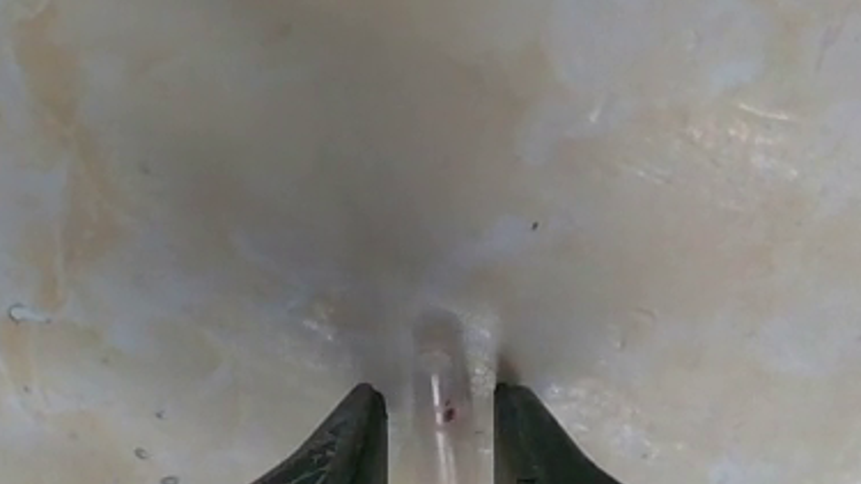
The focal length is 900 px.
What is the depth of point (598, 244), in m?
0.136
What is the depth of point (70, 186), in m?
0.135
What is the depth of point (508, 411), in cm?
13.2
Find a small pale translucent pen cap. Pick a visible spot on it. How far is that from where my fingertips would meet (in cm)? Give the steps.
Where the fingertips would meet: at (443, 414), depth: about 14.9 cm
Small pale translucent pen cap: at (444, 432), depth: about 15.4 cm
Ahead = object depth - fingertip depth = 15.4 - 14.9 = 0.5 cm
Right of the fingertips: about 0.0 cm
Down from the fingertips: about 0.4 cm
Total distance = sqrt(ahead^2 + right^2 + down^2) = sqrt(0.5^2 + 0.0^2 + 0.4^2) = 0.6 cm
